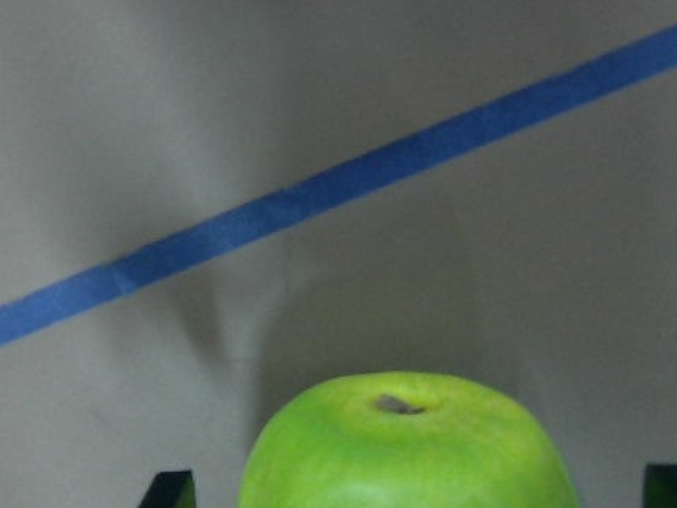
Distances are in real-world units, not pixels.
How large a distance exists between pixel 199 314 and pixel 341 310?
0.038 m

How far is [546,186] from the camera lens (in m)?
0.189

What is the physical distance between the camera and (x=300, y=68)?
182mm

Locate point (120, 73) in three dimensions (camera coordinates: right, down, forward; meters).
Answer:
(-0.054, -0.045, 0.182)

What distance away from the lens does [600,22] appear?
0.181 metres

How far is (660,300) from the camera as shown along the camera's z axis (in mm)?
196

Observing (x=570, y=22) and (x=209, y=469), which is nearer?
(x=570, y=22)

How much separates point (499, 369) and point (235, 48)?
4.32 inches

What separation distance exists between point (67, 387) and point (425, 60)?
0.419ft

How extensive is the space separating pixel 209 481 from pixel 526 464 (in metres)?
0.086

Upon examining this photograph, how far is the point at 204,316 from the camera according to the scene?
0.642 feet

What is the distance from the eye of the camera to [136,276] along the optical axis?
19.3cm

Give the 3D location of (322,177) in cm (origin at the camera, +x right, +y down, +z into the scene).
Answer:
(-0.4, -2.0, 18.8)

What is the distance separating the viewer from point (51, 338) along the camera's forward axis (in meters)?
0.196

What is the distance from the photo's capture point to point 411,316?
196mm

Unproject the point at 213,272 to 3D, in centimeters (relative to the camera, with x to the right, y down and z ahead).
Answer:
(-3.3, 0.5, 19.3)

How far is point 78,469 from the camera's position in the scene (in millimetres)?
204

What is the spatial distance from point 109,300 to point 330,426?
6.7cm

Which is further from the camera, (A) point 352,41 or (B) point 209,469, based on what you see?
(B) point 209,469

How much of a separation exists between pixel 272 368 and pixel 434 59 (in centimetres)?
9.2
